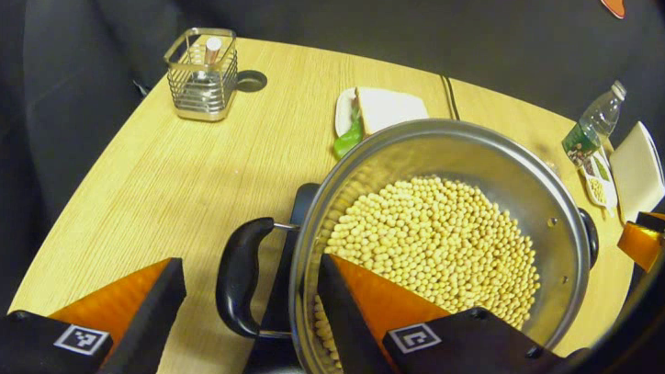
The distance between the lens and the sandwich at pixel (x=383, y=109) is 15.4 inches.
Of the tabletop at pixel (x=153, y=192) and pixel (x=469, y=79), the more remote from the camera is pixel (x=469, y=79).
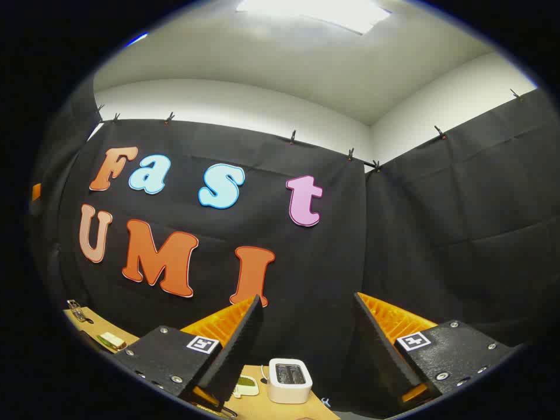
The distance between the lens and pixel (x=290, y=301) is 25.0 inches.
Of pixel (x=298, y=113) and pixel (x=339, y=264), the more remote from the camera is pixel (x=298, y=113).
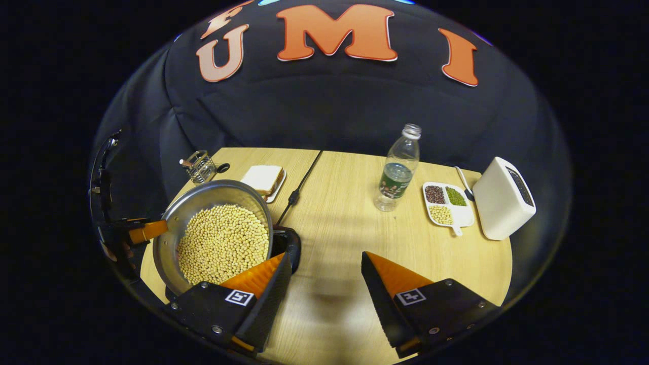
The distance between the lens and pixel (x=364, y=111) is 16.5 inches.
Of pixel (x=317, y=117) and pixel (x=349, y=268), the more remote from the camera is pixel (x=317, y=117).
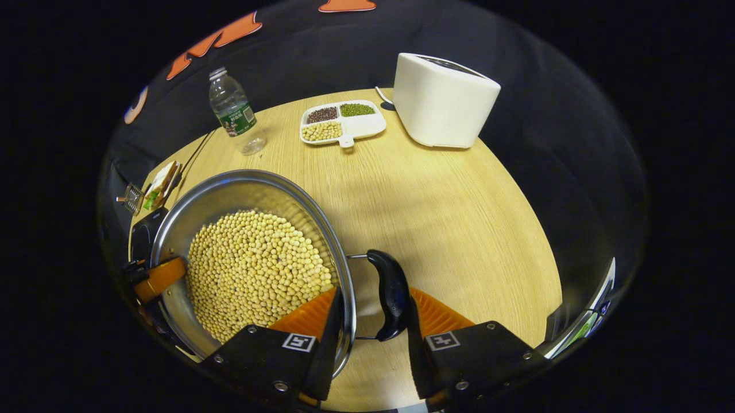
The distance between the lens and the pot at pixel (x=229, y=189) is 6.8 inches.
Of pixel (x=248, y=186) and pixel (x=383, y=202), the more remote from the camera is pixel (x=383, y=202).
